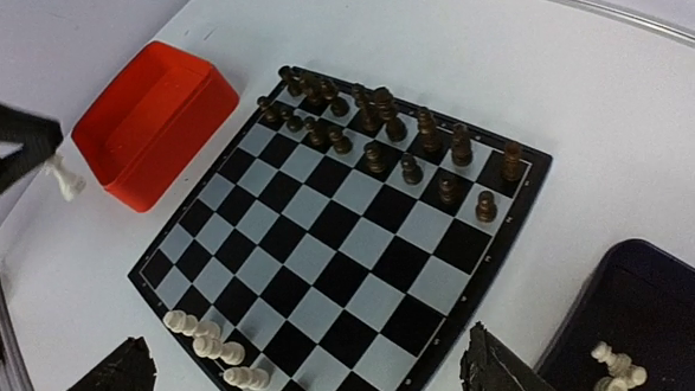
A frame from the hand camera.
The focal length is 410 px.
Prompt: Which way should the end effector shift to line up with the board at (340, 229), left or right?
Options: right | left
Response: right

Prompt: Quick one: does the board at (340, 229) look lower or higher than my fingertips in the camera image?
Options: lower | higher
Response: higher

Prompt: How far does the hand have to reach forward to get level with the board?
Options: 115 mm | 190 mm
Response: 190 mm

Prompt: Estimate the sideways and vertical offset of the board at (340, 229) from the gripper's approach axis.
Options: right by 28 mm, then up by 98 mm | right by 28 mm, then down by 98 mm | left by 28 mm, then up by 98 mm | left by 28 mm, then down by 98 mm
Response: right by 28 mm, then down by 98 mm

